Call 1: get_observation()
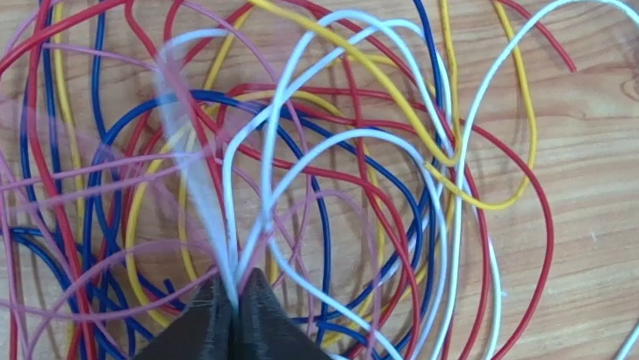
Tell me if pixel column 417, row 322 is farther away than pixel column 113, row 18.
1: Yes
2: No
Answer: 1
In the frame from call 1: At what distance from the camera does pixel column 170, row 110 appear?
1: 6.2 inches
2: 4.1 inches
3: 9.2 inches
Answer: 1
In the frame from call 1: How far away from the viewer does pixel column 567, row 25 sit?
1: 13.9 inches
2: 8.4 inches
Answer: 2
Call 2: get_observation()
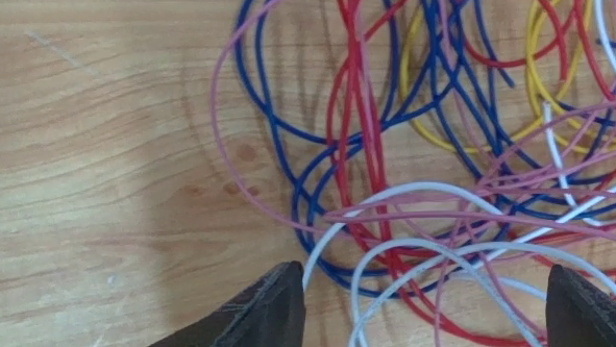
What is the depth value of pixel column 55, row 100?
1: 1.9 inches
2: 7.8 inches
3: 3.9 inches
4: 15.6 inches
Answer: 2
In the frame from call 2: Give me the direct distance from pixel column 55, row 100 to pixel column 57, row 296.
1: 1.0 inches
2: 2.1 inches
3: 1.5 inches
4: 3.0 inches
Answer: 2
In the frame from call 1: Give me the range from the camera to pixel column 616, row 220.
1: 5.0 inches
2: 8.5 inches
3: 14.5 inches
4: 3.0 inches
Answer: 2
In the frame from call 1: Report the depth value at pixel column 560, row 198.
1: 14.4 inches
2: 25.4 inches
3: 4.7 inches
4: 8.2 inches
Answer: 4
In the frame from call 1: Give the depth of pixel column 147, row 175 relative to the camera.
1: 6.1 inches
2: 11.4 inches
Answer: 1
